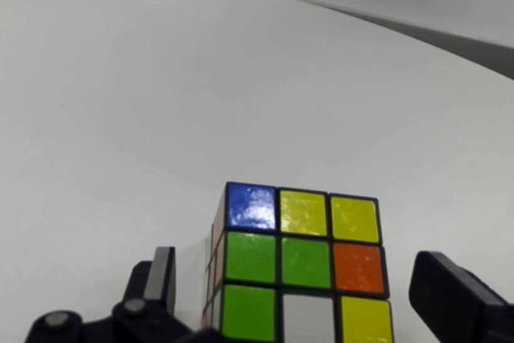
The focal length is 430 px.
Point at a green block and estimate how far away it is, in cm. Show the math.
Location: (304, 254)
Edge pixels: (282, 262), (329, 262)
Span in pixels = 329 - 282 = 47 px
Real span: about 1.5 cm
Depth = focal length * real span / span in pixels = 430 * 1.5 / 47 = 13.7 cm
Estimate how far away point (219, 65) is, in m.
0.235
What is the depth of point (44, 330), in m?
0.106
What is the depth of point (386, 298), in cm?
13.4
